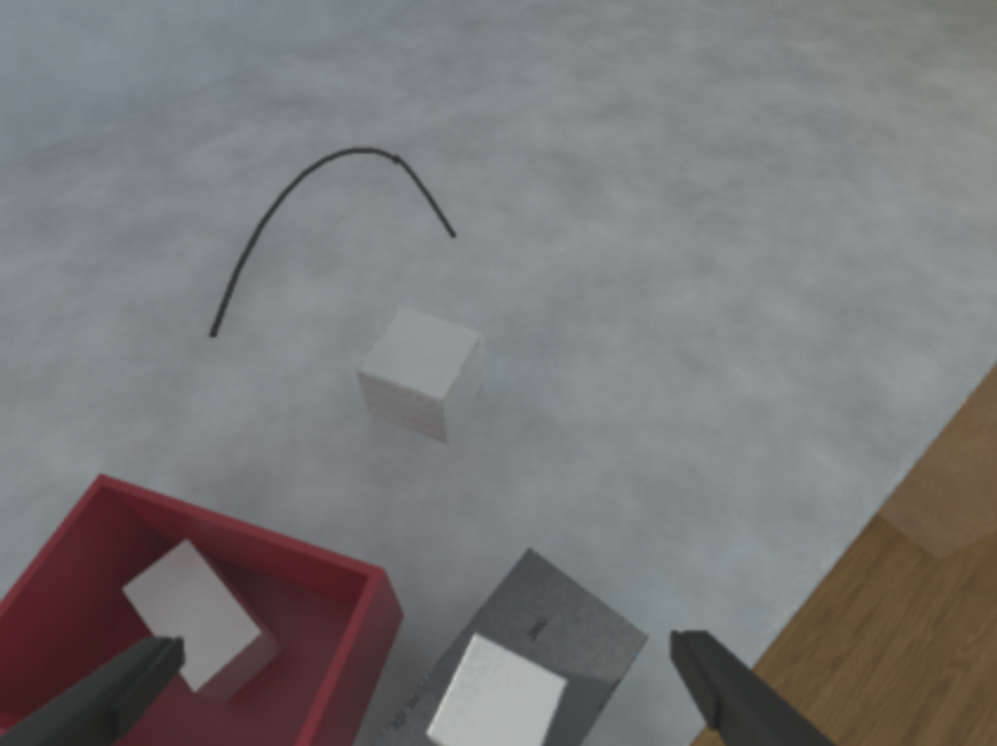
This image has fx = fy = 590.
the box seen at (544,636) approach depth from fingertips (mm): 131
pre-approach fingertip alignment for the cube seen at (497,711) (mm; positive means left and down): (-16, 74)
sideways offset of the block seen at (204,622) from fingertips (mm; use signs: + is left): 122
